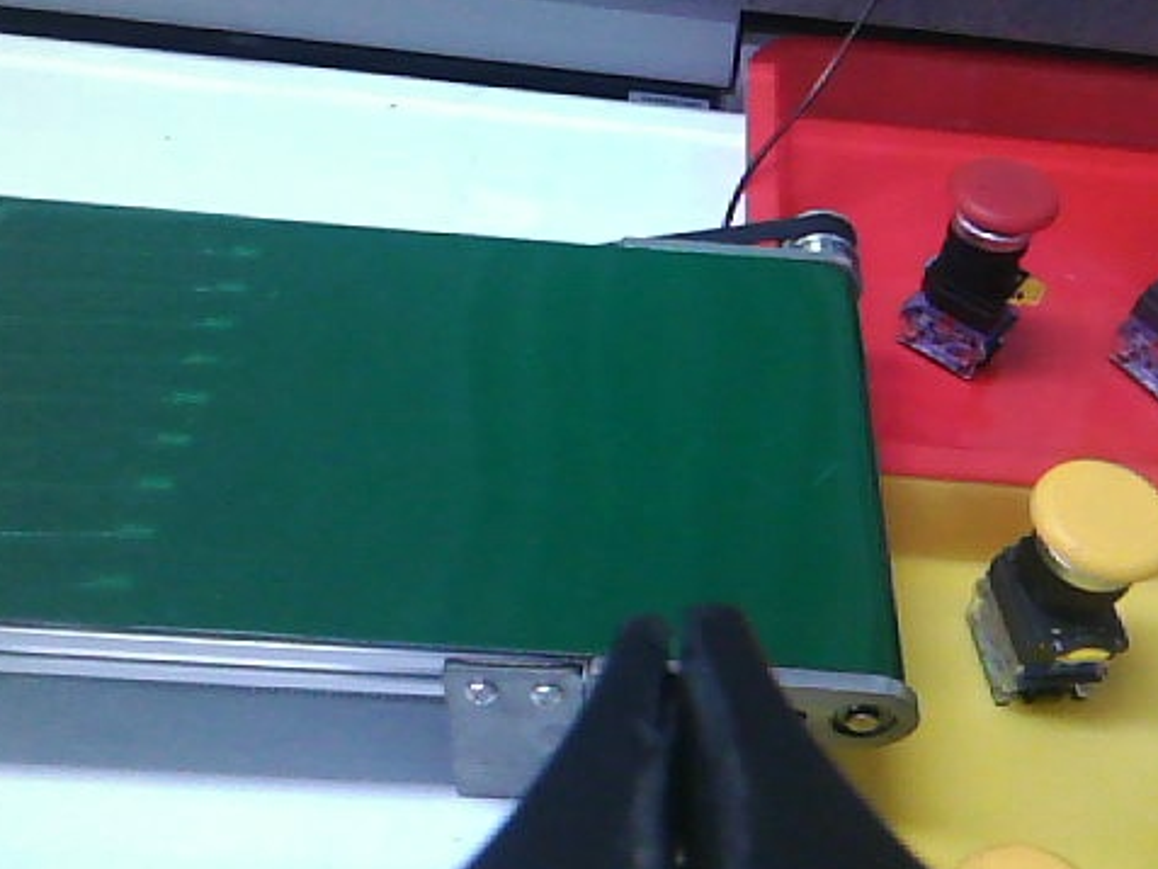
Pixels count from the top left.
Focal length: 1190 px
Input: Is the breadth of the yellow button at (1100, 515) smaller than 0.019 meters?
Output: nope
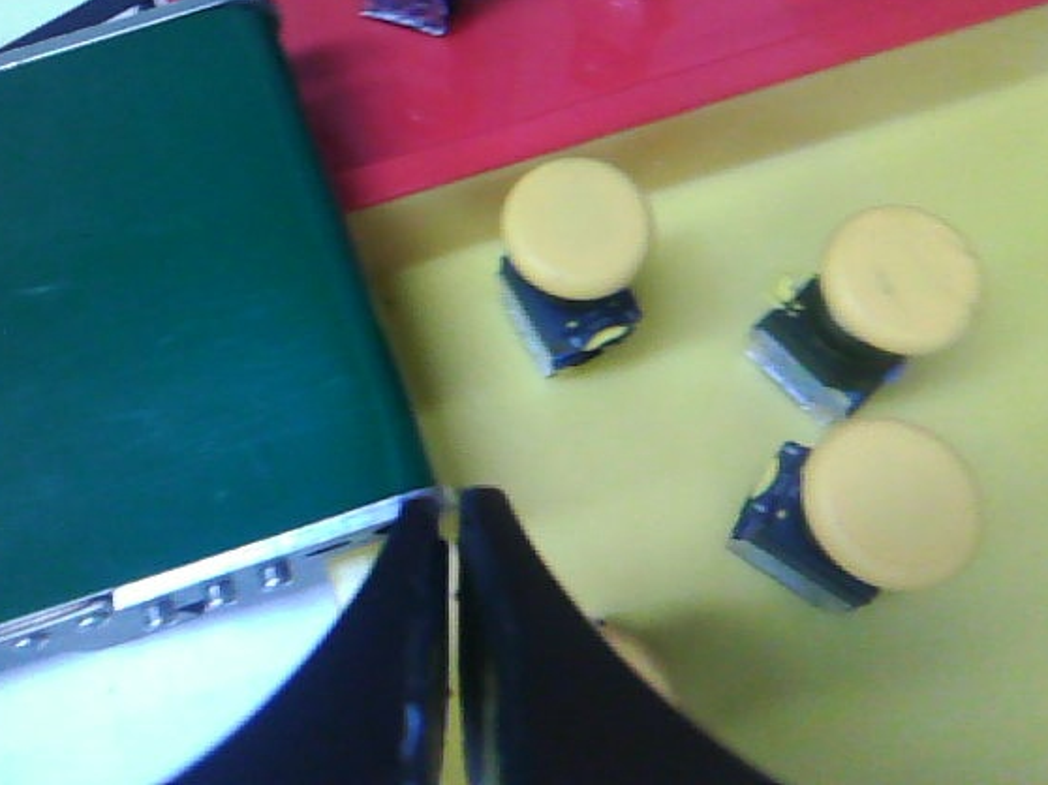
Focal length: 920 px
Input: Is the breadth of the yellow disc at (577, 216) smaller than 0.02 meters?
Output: nope
